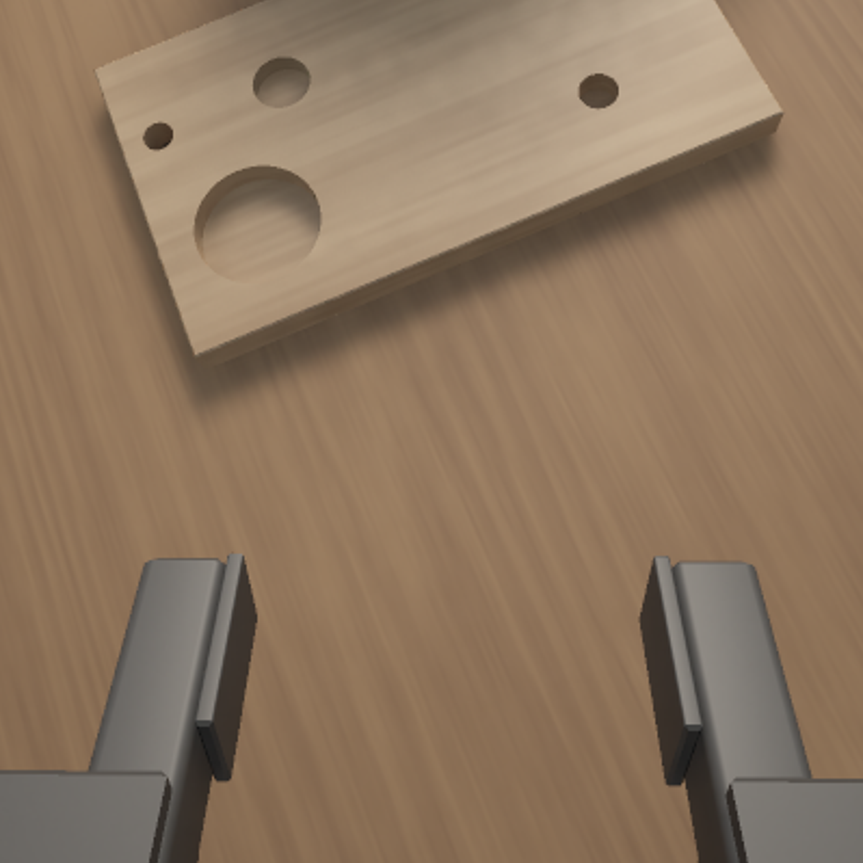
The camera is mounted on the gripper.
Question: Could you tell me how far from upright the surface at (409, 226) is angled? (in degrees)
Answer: 90 deg

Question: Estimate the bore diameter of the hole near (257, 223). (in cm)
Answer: 3cm

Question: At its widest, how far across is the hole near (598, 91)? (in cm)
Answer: 1cm

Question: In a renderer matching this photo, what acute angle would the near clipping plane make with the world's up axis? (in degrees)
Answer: 74 deg

